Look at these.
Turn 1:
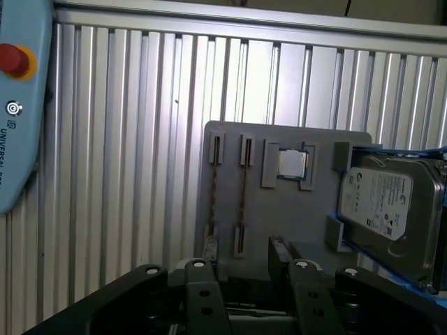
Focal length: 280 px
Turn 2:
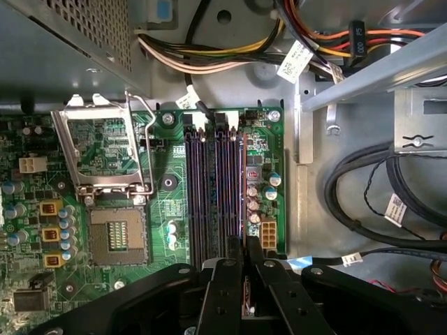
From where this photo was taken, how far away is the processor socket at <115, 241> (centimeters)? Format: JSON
{"result_cm": 19.3}

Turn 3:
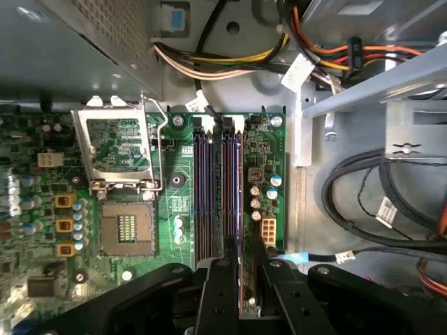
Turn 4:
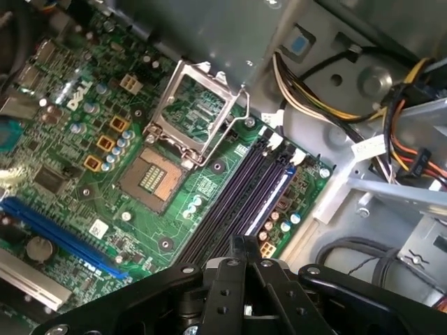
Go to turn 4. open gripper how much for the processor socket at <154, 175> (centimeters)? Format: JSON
{"result_cm": 4.1}

